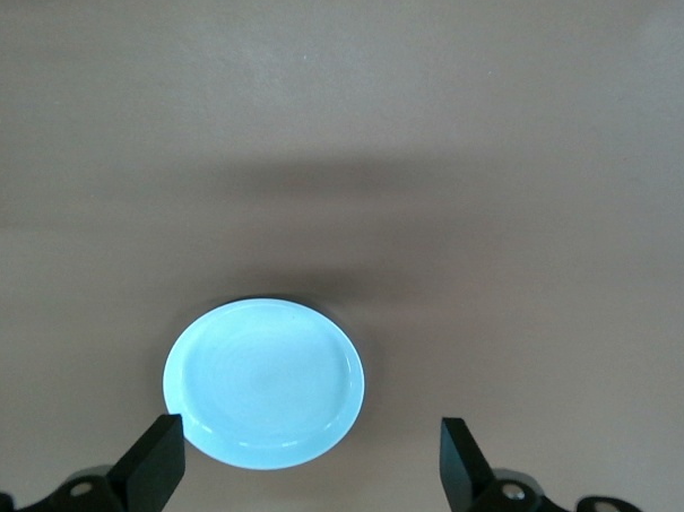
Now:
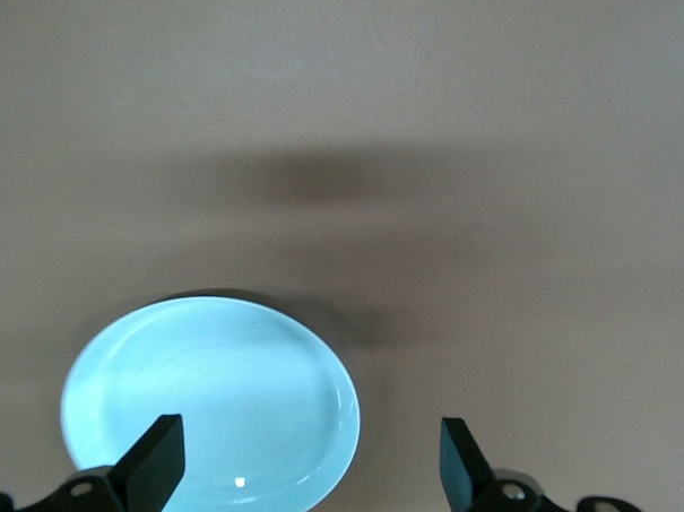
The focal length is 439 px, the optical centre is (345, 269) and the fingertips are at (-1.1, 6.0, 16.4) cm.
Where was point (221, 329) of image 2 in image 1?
[264, 321]
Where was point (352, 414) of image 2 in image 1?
[359, 379]
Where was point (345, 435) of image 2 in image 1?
[354, 394]
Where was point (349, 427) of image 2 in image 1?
[357, 389]
